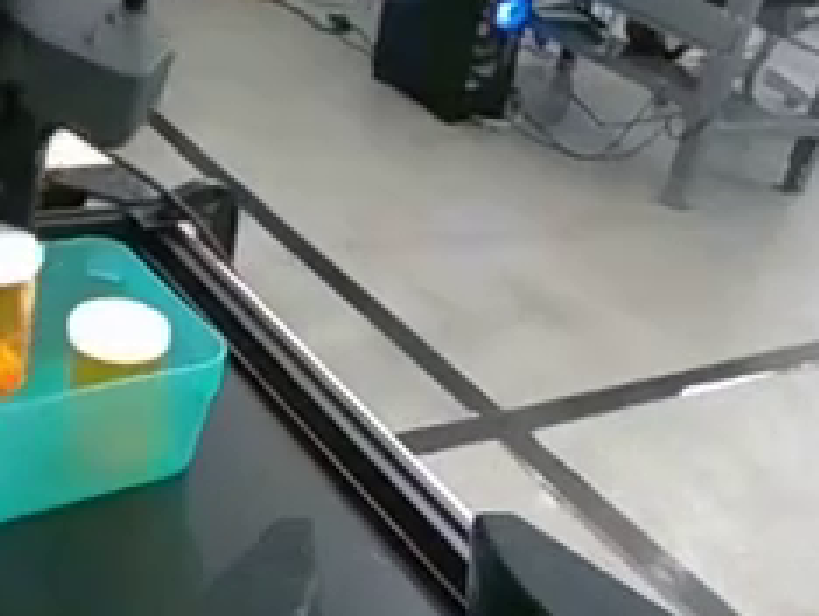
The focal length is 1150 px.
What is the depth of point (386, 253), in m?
2.671
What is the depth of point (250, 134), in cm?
317.2
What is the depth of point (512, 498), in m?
1.934
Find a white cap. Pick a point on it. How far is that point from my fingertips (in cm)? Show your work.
Where the fingertips would meet: pixel (419, 574), depth ~ 10.9 cm
White cap: pixel (117, 330), depth ~ 51.2 cm
Forward = object depth - fingertip depth = 51.2 - 10.9 = 40.3 cm
Right of the fingertips ~ -9.6 cm
Down from the fingertips ~ -4.0 cm
Straight-line distance = sqrt(forward**2 + right**2 + down**2) = sqrt(40.3**2 + (-9.6)**2 + (-4.0)**2) = 41.6 cm
